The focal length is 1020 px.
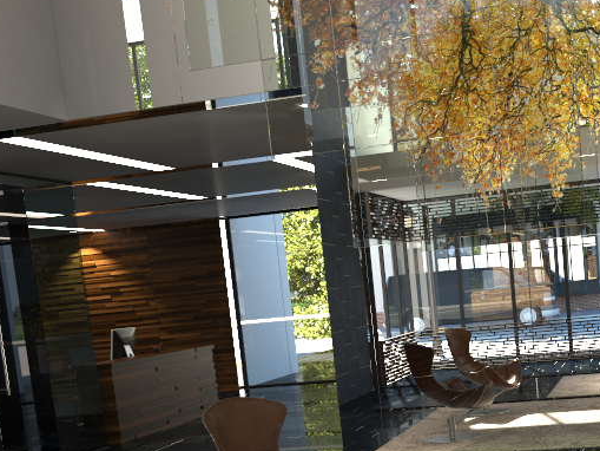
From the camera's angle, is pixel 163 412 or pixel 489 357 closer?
pixel 489 357

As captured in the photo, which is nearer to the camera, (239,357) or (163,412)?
(163,412)

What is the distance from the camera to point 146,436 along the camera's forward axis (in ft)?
38.3

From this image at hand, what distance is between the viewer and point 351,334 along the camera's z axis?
706 cm

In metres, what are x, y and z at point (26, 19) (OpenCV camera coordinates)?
(-1.81, -1.33, 7.53)

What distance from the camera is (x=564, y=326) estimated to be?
6573 millimetres

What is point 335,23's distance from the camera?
6.19 m

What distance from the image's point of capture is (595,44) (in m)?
5.70

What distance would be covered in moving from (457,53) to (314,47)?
848 millimetres

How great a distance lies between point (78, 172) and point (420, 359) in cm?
489

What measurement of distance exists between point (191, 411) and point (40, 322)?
3226 mm

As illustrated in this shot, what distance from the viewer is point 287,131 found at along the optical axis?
627 cm

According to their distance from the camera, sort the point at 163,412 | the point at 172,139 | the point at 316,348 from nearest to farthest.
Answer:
the point at 172,139 → the point at 163,412 → the point at 316,348

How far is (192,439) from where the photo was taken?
1093 cm

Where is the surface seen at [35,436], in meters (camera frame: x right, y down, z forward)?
(-2.51, 2.01, 9.83)

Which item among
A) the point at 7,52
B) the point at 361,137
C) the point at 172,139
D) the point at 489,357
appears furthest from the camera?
the point at 172,139

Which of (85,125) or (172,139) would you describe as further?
(172,139)

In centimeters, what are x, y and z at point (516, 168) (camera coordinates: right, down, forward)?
(122, -32, 581)

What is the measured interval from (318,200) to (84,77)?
76.2 inches

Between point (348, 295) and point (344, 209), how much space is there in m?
0.58

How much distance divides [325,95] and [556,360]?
2.25 m

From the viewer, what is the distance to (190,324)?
1709 centimetres

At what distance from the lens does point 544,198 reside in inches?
226
